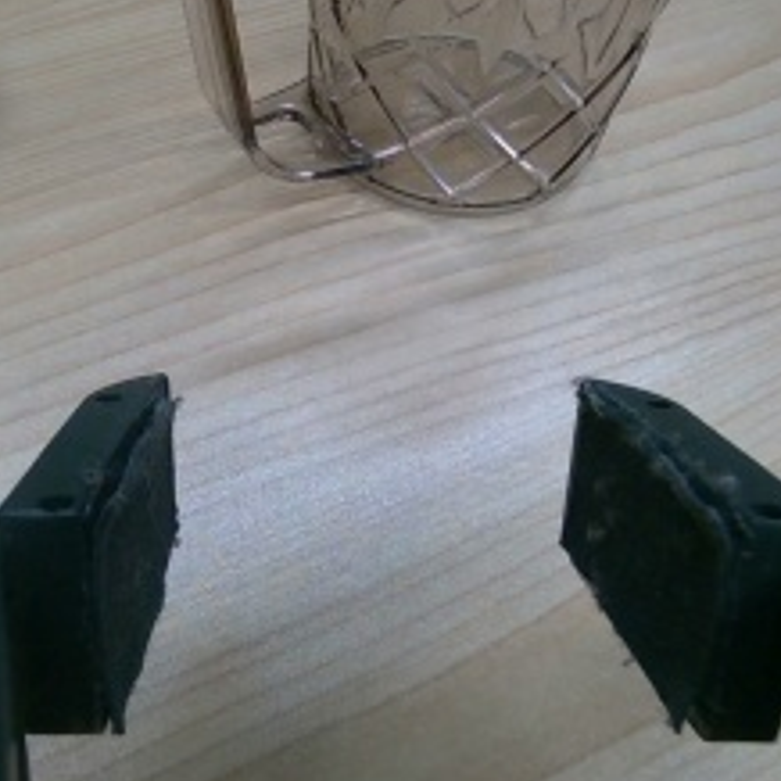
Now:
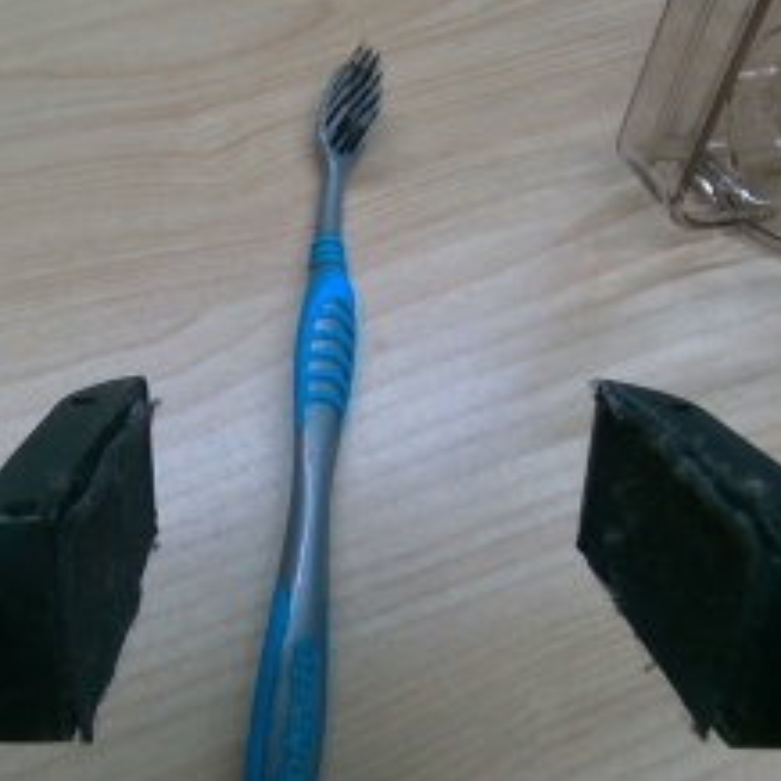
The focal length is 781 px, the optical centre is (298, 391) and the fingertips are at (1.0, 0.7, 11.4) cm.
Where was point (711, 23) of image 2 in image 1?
out of view
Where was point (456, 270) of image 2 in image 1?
[50, 239]
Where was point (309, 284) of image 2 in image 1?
out of view
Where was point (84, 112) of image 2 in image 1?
out of view
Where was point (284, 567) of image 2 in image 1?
out of view
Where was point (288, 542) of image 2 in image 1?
out of view
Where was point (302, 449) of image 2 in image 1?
out of view
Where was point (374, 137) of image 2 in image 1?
out of view
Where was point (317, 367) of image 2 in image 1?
out of view
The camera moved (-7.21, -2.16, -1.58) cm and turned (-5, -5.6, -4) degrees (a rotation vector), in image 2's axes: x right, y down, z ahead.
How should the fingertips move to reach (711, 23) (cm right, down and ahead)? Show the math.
Same point in image 1: out of view, so can't triangulate
Depth by eye ~ 13.5 cm
Right of the camera = (x - centre x) * depth / focal length = (711 - 298) * 13.5 / 781 = 7.1 cm
Down from the camera = (y - centre y) * depth / focal length = (23 - 391) * 13.5 / 781 = -6.4 cm
Offset = (right, down, depth) - fingertips = (7.1, -6.4, 13.5) - (1.0, 0.7, 11.4) = (6.1, -7.1, 2.1) cm
Between the fingers? no
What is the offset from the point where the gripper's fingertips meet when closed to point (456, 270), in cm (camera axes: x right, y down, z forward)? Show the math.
Same point in image 1: (50, 239)
Lens distortion: small
Corrected for the turn = (50, 239) rotated by (5, 5.6, 4) degrees = (141, 157)
Shift in x = 141 - 456 = -315 px
Pixels from centre = 141 - 298 = -157 px
Depth = (focal length * move right - pixels from centre * move ahead) / shift = (781 * (-7.21) - (-157) * (-1.58)) / (-315) = (-5631.01 - 248.06) / (-315) = -5879.07 / (-315) = 18.7 cm
Right of the camera = (x - centre x) * depth / focal length = (456 - 298) * 18.7 / 781 = 3.8 cm
Down from the camera = (y - centre y) * depth / focal length = (270 - 391) * 18.7 / 781 = -2.9 cm
Offset = (right, down, depth) - fingertips = (3.8, -2.9, 18.7) - (1.0, 0.7, 11.4) = (2.8, -3.6, 7.3) cm
Between the fingers? no
